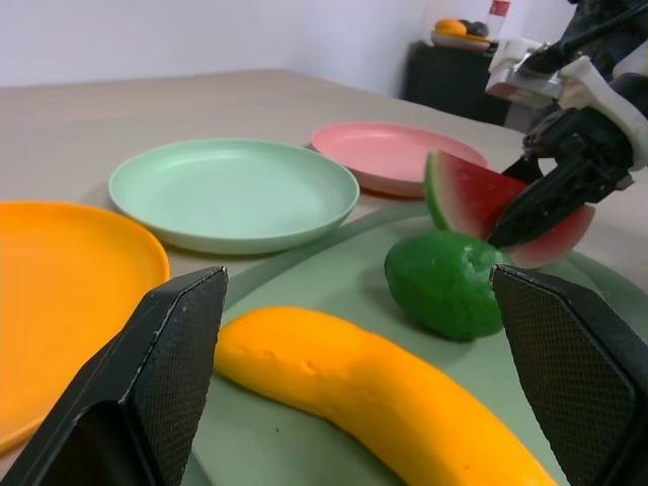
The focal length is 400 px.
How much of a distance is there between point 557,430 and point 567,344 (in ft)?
0.059

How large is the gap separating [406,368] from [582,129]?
0.182 m

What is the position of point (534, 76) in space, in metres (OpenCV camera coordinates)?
(0.130, -0.105, 0.245)

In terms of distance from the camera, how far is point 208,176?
368 millimetres

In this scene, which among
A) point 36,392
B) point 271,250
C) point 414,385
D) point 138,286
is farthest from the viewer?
point 271,250

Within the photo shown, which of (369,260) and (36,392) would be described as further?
(369,260)

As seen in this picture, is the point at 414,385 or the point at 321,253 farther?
the point at 321,253

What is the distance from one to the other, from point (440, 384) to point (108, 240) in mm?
216

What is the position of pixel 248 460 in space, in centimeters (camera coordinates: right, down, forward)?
(-2.8, 8.0, 14.8)

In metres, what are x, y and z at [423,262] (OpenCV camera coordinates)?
(0.049, 0.009, 0.198)

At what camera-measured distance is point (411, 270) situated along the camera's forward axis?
201 mm

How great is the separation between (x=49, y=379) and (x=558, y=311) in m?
0.197

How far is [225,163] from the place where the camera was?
0.395 metres

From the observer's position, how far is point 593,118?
22.4 cm

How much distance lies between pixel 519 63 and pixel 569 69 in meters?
0.029

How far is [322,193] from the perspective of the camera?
0.347 meters

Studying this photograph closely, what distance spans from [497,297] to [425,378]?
0.053 meters

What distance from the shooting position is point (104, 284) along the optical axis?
22.6 cm

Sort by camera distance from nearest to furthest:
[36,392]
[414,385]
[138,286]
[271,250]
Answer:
[414,385]
[36,392]
[138,286]
[271,250]

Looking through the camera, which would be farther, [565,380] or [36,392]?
[36,392]

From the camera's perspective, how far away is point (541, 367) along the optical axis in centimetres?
7.9

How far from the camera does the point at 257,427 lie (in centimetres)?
15.8

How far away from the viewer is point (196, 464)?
0.144 meters
